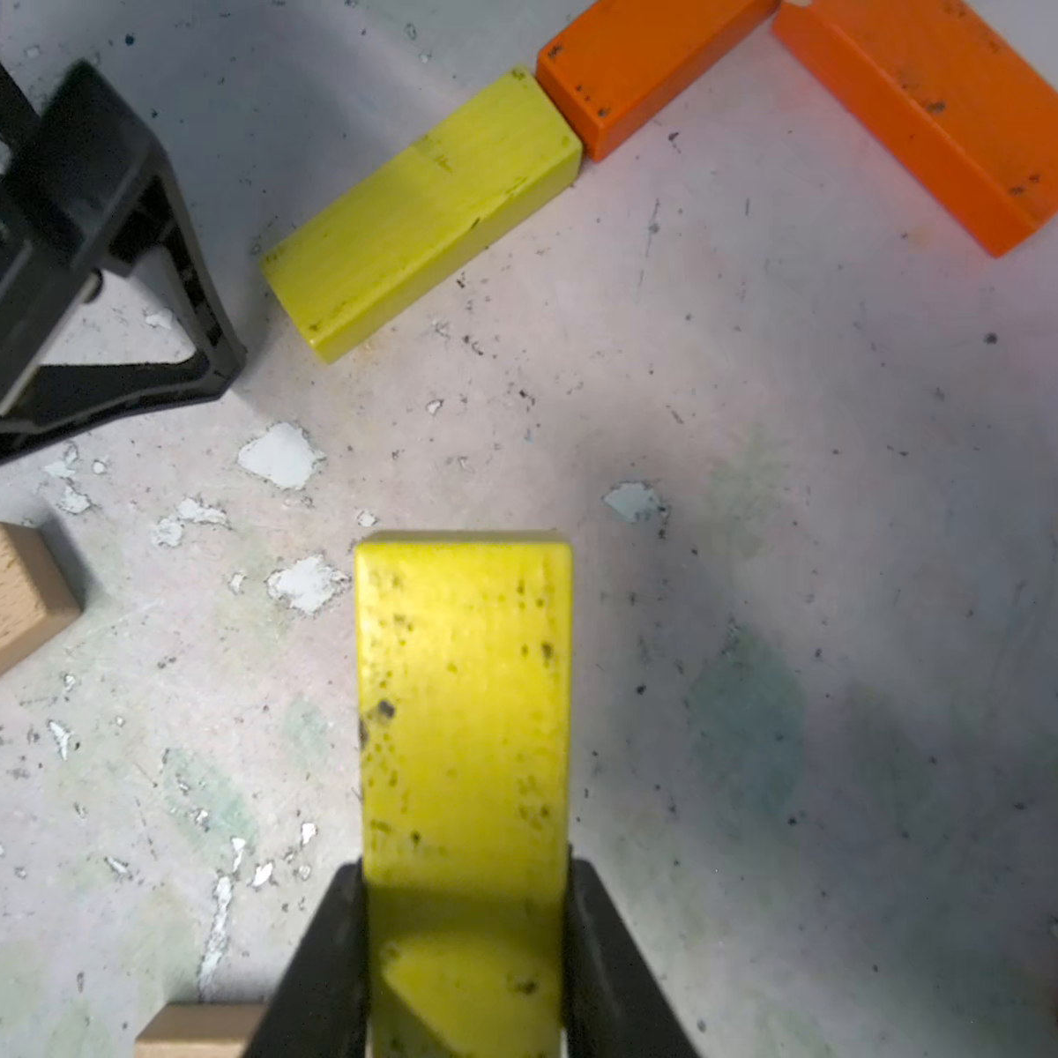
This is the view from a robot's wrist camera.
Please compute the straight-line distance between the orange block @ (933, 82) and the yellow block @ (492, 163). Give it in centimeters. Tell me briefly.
Best guess: 11.6cm.
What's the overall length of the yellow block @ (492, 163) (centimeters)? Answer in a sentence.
I'd put the yellow block @ (492, 163) at 8.7cm.
